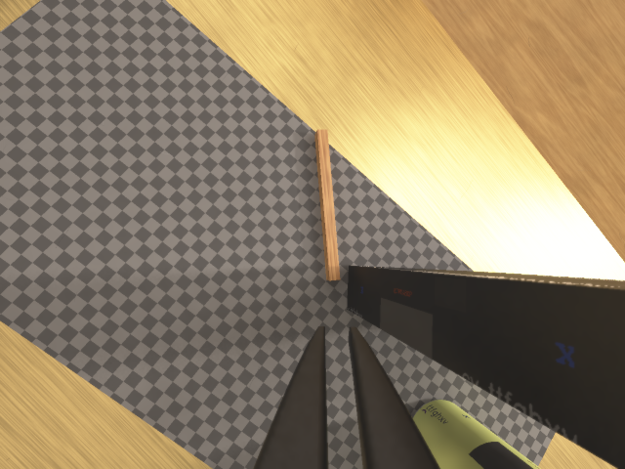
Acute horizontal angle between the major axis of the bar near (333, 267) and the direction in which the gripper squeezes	84°
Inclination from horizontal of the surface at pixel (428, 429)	90°
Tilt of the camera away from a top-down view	12°
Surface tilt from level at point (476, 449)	90°
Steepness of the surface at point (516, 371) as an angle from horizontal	90°
